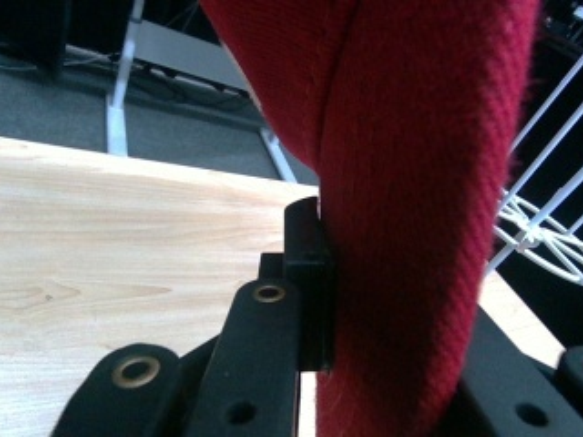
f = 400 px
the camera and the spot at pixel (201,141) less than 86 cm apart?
No
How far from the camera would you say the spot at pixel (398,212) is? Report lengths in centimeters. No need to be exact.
Around 6 cm
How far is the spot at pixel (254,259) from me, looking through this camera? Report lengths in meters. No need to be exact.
Around 0.42 m
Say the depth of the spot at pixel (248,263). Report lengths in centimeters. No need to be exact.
Around 41 cm
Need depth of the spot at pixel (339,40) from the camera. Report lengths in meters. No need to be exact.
Around 0.07 m
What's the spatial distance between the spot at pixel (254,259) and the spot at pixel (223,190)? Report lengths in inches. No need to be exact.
Around 4 in
